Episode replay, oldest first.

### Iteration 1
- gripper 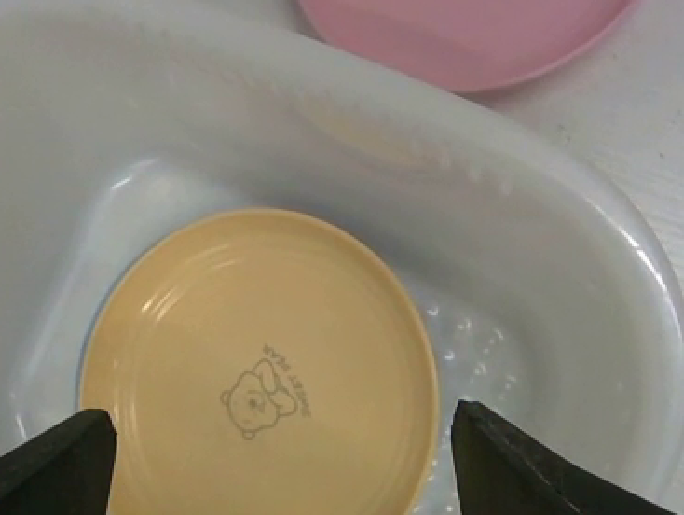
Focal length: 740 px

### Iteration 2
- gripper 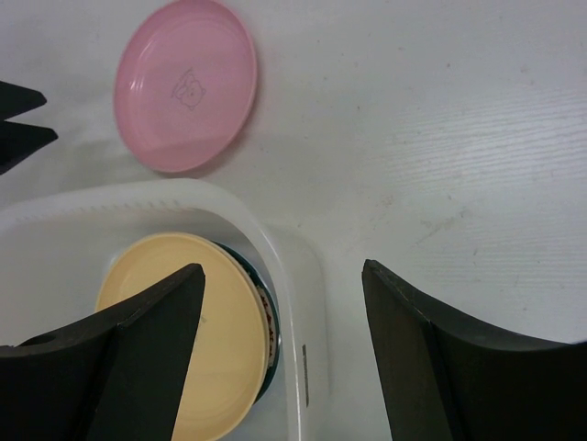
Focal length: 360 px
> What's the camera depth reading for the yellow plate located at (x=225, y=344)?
Depth: 34.7 cm.
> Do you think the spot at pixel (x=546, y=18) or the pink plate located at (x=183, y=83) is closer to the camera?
The spot at pixel (x=546, y=18) is nearer.
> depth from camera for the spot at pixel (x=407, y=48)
Depth: 33.8 cm.

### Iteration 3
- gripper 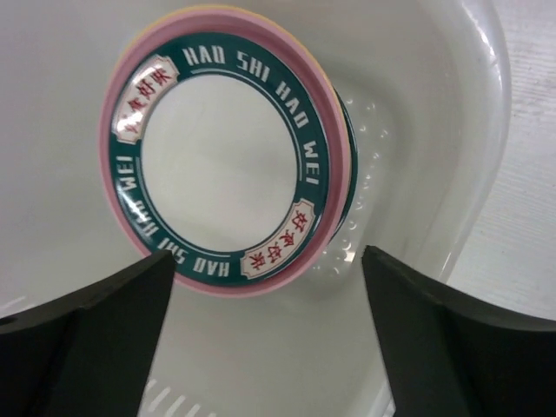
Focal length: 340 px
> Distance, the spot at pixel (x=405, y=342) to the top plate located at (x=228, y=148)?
Roughly 20.8 cm in a straight line.
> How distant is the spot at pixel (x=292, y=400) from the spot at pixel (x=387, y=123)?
roughly 22.4 cm
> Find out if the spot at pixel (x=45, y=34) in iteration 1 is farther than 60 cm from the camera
no
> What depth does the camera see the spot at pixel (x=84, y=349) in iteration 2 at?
Roughly 6.7 cm from the viewpoint.
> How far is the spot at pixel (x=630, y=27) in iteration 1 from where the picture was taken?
39.3 cm from the camera.
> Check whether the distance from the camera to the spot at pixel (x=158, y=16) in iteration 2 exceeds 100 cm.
no
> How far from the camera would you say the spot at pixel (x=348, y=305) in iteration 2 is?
Roughly 35.2 cm.
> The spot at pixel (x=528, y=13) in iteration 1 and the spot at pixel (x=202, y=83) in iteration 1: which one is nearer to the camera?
The spot at pixel (x=202, y=83) in iteration 1 is nearer the lens.
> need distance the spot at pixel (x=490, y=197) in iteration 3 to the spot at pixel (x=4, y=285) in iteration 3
The distance is about 60.4 cm.
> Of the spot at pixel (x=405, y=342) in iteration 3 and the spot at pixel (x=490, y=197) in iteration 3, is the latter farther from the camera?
yes
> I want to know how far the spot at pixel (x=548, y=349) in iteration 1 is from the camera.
37.2 cm.
